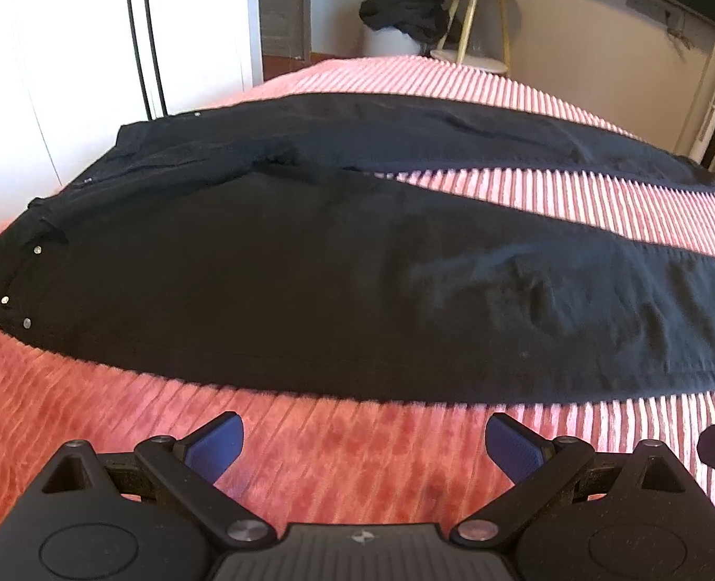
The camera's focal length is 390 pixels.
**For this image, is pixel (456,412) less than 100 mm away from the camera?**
no

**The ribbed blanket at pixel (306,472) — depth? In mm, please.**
Looks like 192 mm.

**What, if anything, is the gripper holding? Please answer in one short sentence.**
The gripper is not holding anything.

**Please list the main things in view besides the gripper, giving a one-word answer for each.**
Pants, blanket, stool, wall

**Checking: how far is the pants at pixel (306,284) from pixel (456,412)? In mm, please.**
Roughly 137 mm.

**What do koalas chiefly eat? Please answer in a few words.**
Eucalyptus leaves

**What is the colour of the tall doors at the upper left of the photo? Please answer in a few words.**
White with dark lines

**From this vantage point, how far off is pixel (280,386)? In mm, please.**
Looks like 227 mm.

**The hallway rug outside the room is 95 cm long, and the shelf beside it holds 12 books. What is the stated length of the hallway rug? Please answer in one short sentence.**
The hallway rug is 95 cm long.

